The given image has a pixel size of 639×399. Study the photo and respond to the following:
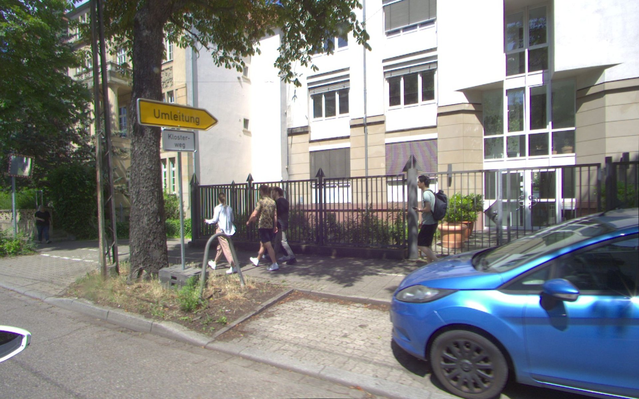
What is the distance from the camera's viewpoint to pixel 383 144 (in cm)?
1403

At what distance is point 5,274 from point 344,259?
27.3 ft

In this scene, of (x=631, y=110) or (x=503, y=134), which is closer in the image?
(x=631, y=110)

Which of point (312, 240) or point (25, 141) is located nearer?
point (312, 240)

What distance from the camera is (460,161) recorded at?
1254cm

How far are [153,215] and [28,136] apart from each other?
1447cm

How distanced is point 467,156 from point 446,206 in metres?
7.63

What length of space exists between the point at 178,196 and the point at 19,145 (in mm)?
7896

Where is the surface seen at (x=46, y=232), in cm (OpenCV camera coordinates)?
(-1174, 113, 1401)

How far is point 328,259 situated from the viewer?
815 centimetres

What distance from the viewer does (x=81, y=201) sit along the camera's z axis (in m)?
14.4

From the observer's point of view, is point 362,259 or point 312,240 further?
point 312,240

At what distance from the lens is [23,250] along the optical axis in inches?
426

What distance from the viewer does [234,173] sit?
23.4 m

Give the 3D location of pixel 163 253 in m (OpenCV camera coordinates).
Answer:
(-2.80, 0.82, 5.86)

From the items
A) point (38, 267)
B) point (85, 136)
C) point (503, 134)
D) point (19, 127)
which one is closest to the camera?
point (38, 267)

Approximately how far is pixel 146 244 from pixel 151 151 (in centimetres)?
158

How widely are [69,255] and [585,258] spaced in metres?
12.7

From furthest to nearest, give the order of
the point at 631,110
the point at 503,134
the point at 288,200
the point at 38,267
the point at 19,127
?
the point at 19,127, the point at 503,134, the point at 631,110, the point at 38,267, the point at 288,200

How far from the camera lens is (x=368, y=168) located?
14350 mm

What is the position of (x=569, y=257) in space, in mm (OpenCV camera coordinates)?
(1815, 365, 2379)

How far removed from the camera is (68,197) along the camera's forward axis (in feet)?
46.2

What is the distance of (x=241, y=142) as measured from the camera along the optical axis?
24.0 m
